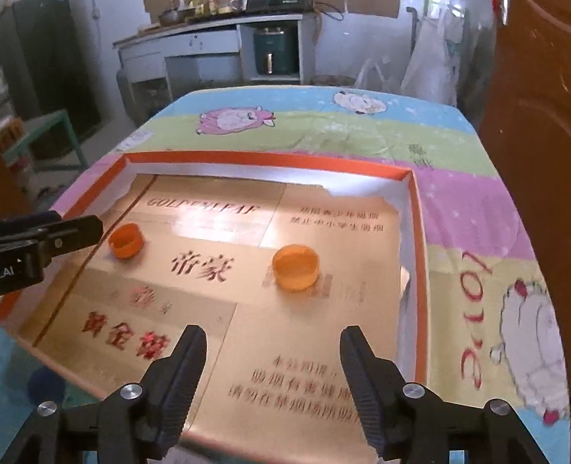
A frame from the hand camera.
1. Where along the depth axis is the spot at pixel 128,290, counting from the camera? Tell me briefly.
The spot at pixel 128,290 appears at a camera distance of 201mm.
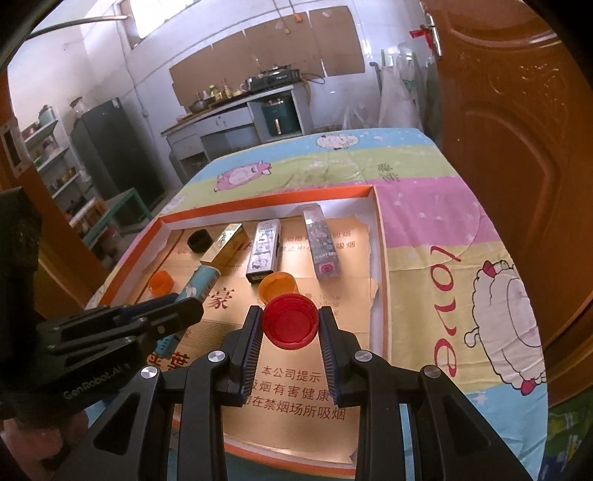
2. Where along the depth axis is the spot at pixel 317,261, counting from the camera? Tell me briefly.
The spot at pixel 317,261 appears at a camera distance of 172mm.
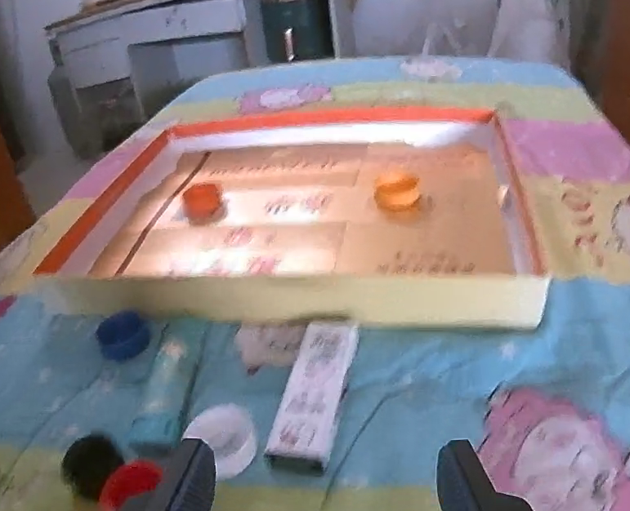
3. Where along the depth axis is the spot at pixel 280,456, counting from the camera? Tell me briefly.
The spot at pixel 280,456 appears at a camera distance of 188mm.
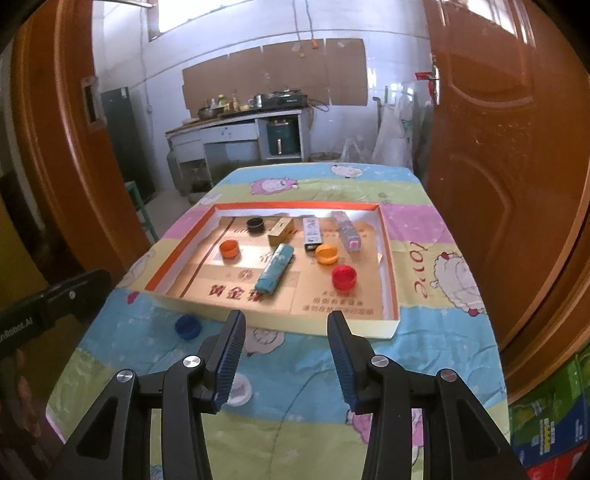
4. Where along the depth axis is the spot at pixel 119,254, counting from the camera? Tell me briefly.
The spot at pixel 119,254 appears at a camera distance of 320mm.
